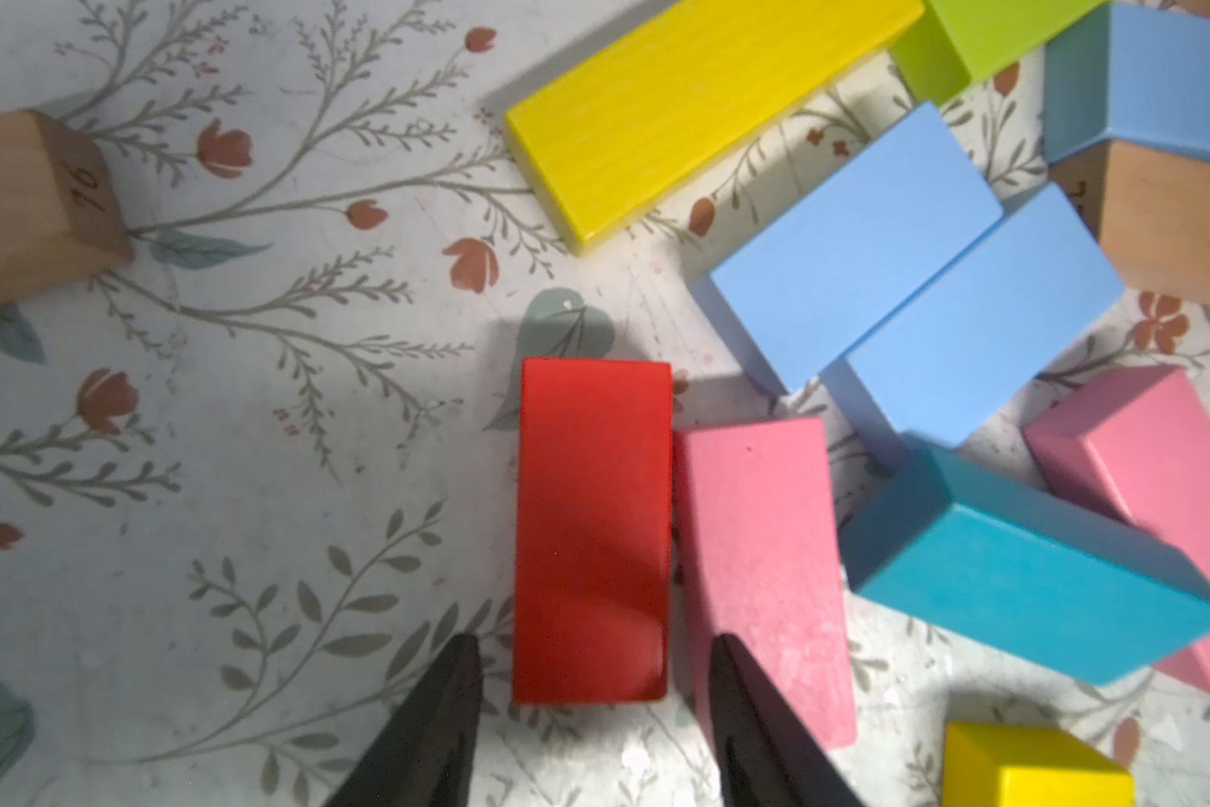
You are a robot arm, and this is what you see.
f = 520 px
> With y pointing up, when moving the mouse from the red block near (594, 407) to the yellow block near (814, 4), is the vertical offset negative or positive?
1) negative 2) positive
2) positive
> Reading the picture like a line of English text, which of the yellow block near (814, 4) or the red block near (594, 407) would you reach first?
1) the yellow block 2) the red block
2) the red block
